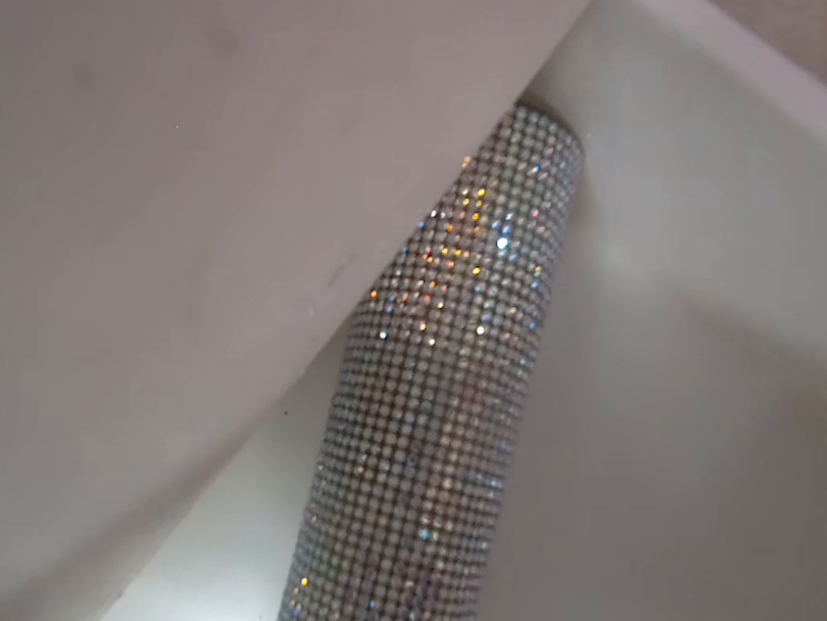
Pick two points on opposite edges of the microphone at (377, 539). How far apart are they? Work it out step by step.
Actual size ~ 3.8 cm
Edges: (303, 521), (484, 566)
Apparent size = sqrt((484 - 303)**2 + (566 - 521)**2) = 187 px
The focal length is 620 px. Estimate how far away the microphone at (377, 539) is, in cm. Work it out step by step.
Distance from the camera = focal length * actual size / apparent size = 620 * 3.8 / 187 = 12.6 cm
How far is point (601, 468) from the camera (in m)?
0.153
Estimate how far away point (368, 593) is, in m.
0.121
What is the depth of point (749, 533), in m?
0.146
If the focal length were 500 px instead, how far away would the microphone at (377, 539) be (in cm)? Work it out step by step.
Distance from the camera = focal length * actual size / apparent size = 500 * 3.8 / 187 = 10.2 cm
